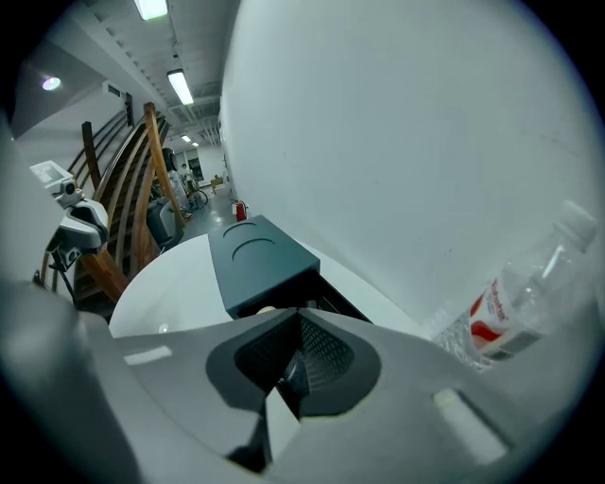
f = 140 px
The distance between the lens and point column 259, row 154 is 60.8 centimeters.
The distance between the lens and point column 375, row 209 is 18.9 centimeters.
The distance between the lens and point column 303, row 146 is 29.1 centimeters.
